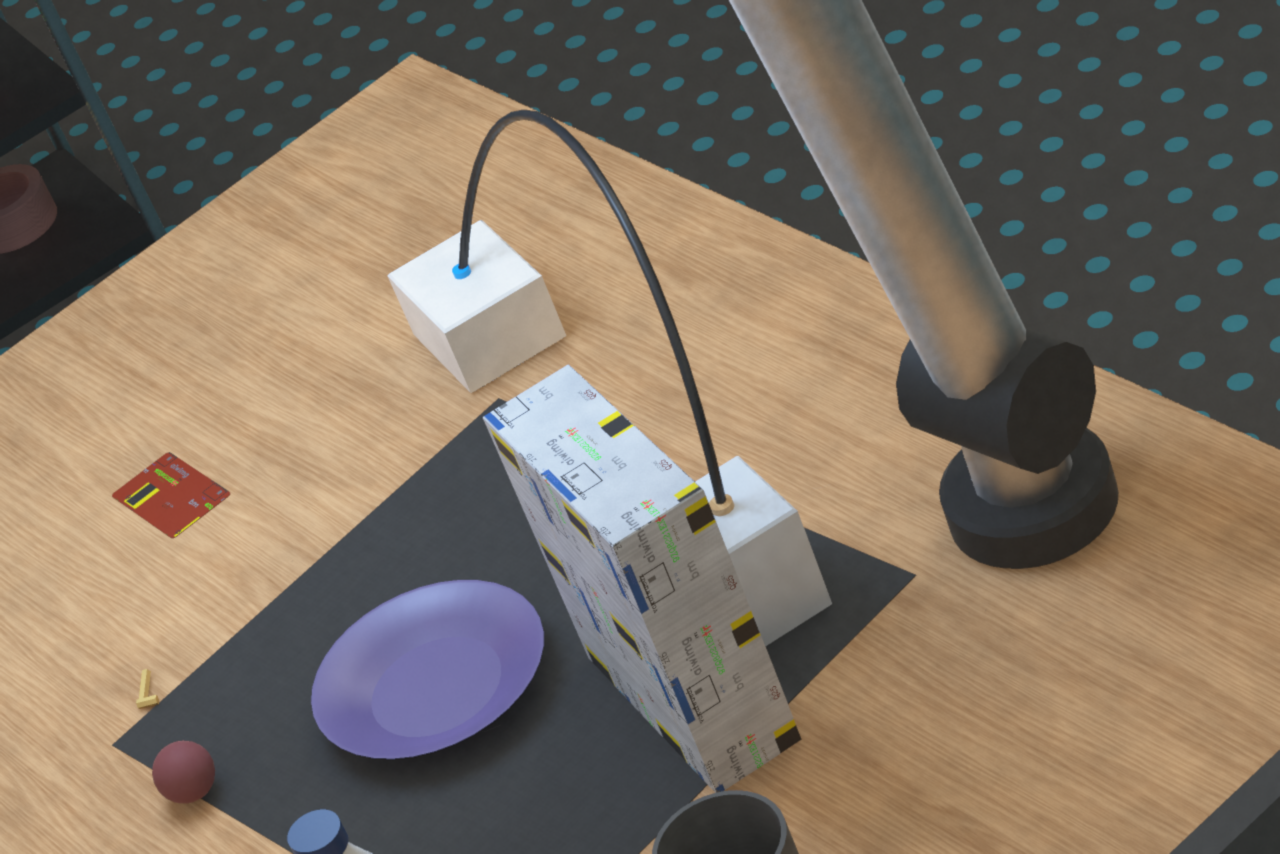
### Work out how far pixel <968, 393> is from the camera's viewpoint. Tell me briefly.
Approximately 6.7 feet.

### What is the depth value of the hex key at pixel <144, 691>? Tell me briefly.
About 7.4 feet.

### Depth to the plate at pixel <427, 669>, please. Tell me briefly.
7.2 feet or so.

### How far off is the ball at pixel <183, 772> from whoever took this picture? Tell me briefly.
Roughly 7.0 feet.

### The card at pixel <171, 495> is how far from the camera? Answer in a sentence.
Its depth is about 8.0 feet.

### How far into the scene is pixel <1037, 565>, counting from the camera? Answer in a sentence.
The depth is 6.9 feet.

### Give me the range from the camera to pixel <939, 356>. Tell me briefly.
Roughly 6.6 feet.

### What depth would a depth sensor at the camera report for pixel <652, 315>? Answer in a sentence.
The camera is 7.9 feet from pixel <652, 315>.

